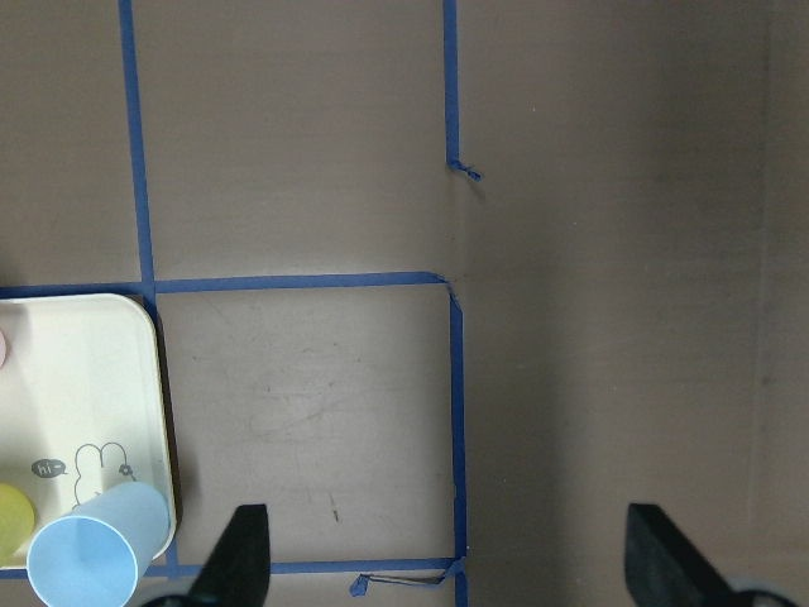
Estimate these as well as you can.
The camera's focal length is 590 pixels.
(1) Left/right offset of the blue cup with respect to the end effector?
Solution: left: 26.0cm
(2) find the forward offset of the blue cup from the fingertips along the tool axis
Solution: 27.4cm
